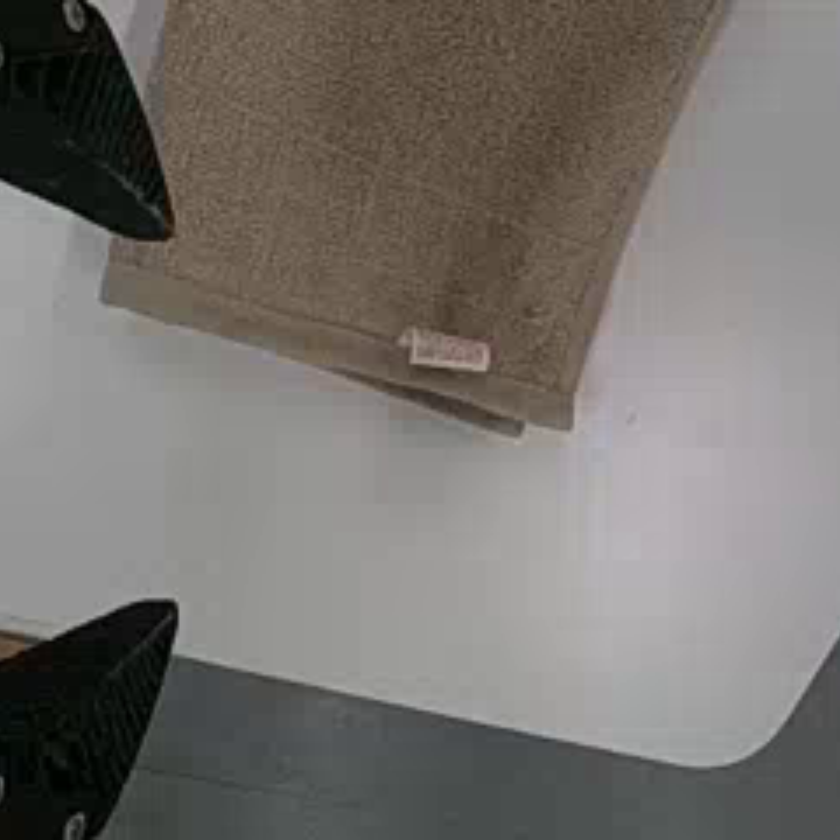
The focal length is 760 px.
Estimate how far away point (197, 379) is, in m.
0.27
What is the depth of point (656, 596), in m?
0.34
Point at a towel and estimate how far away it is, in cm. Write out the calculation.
Location: (414, 141)
Endpoints: (159, 68), (632, 223)
Apparent span = √((632 − 159)² + (223 − 68)²) = 498 px
Physical span ≈ 16.4 cm
Depth = focal length × physical span / apparent span = 760 × 16.4 / 498 = 25.0 cm
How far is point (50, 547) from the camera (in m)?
0.28
